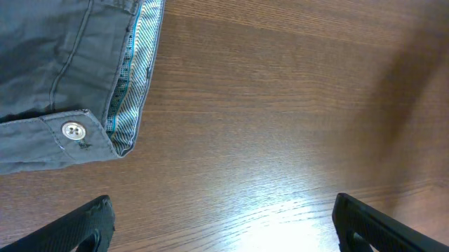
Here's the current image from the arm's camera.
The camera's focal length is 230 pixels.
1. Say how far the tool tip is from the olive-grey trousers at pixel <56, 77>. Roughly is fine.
~6 in.
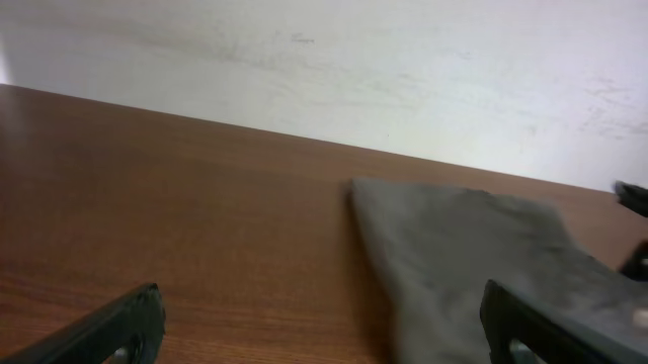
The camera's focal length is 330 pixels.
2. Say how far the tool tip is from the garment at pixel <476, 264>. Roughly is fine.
~14 in.
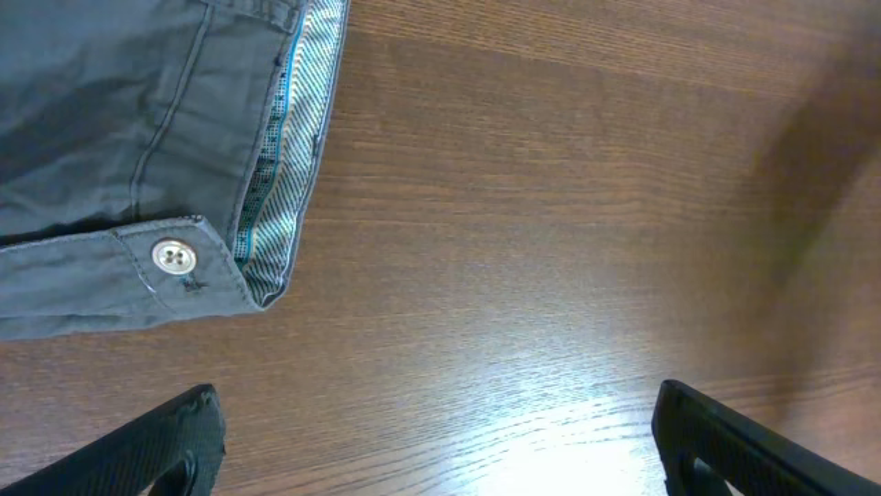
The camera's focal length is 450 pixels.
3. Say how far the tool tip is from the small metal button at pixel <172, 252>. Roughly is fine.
~5 in.
